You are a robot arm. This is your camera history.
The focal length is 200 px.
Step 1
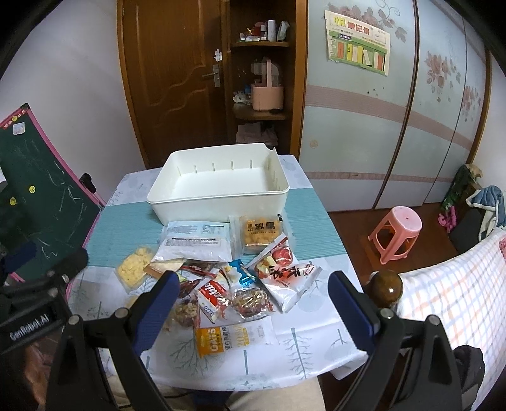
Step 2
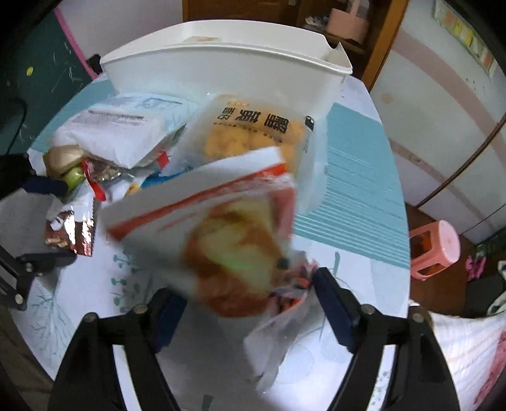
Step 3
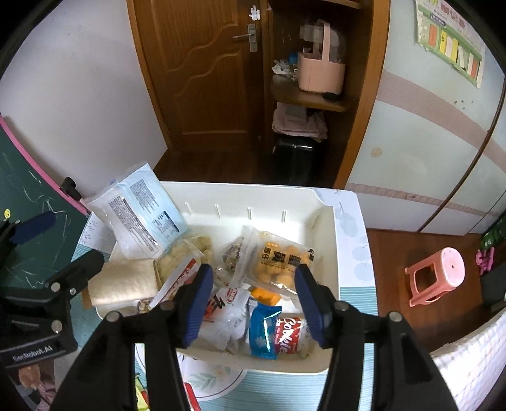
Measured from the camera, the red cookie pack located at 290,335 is 22.4 centimetres away.
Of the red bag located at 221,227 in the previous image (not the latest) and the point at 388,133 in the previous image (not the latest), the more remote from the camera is the point at 388,133 in the previous image (not the latest).
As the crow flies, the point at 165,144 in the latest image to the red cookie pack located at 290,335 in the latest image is 171.4 centimetres.
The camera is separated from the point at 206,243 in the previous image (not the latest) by 8.0 centimetres.
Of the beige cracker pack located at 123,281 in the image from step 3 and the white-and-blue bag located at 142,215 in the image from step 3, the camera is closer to the beige cracker pack.
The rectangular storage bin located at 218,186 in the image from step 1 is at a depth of 54.5 centimetres.
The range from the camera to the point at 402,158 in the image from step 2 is 78.0 centimetres.
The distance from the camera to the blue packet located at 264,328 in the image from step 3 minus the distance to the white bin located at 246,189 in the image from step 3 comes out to -8.4 centimetres.
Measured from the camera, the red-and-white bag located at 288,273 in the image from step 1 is 30.1 centimetres away.
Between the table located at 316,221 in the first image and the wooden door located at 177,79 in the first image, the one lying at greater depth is the wooden door.
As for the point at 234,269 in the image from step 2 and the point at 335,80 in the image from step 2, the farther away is the point at 335,80 in the image from step 2.
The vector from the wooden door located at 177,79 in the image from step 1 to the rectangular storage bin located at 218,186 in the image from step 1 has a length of 127.5 centimetres.
